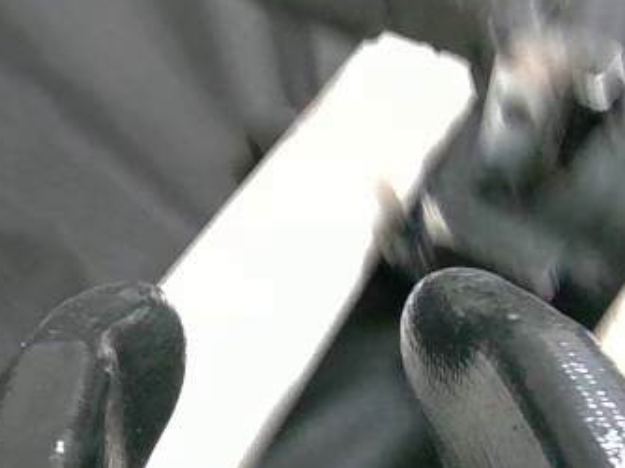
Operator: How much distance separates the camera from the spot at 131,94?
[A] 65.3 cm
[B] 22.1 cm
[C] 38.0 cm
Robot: [B]
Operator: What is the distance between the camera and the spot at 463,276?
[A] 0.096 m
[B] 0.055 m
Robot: [A]
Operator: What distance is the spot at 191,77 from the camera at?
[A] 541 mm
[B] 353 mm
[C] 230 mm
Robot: [C]
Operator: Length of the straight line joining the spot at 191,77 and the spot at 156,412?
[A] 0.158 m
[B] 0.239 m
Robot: [A]
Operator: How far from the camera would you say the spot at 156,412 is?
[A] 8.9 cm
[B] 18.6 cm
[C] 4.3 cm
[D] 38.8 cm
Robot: [A]
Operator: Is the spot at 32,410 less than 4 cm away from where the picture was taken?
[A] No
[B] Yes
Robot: [A]
